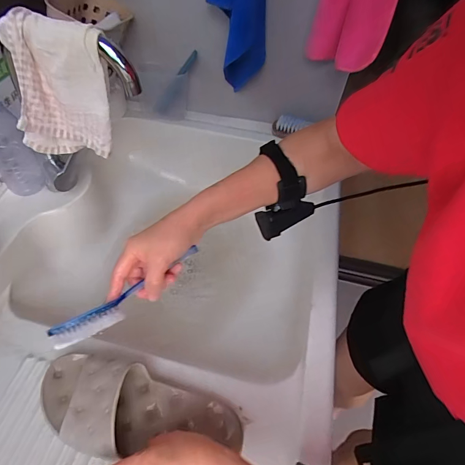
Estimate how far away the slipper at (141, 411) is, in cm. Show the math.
Edges: (40, 396), (243, 430)
True size parallel to the image plane ≈ 25.1 cm
Size in the image = √((243 - 40)² + (430 - 396)²) = 206 px
Focal length ≈ 350 px
Distance from the camera = focal length × true size / size in the image = 350 × 25.1 / 206 = 42.6 cm
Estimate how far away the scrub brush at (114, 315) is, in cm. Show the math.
Edges: (48, 337), (197, 250)
True size parallel to the image plane ≈ 19.7 cm
Size in the image = √((197 - 48)² + (337 - 250)²) = 173 px
Distance from the camera = focal length × true size / size in the image = 350 × 19.7 / 173 = 39.9 cm
